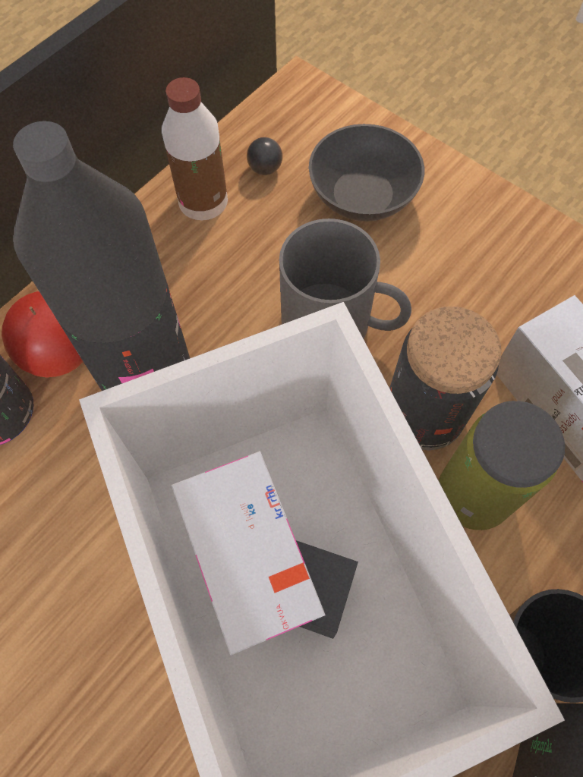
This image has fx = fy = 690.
Which sits in front relative to the camera, point (197, 347) or point (396, 768)?
Point (396, 768)
I'm trying to figure out how much farther back point (434, 190) is than the jar at (502, 463). Any idea? Give it in cm. Roughly is fine.
28 centimetres
How much farther than point (423, 703) is the bowl at (366, 171) from the camera? Give it in cm. Roughly is fine.
22 centimetres
State how much farther from the camera the mug at (335, 275) is than point (546, 706). Give it in cm. Roughly is fine.
30 centimetres
How far is point (391, 751) from me, looking through this camera? Give it in cm. Roughly is fine.
49 centimetres
please estimate depth for point (230, 577)
Give it in cm. Roughly is fine.
46 centimetres
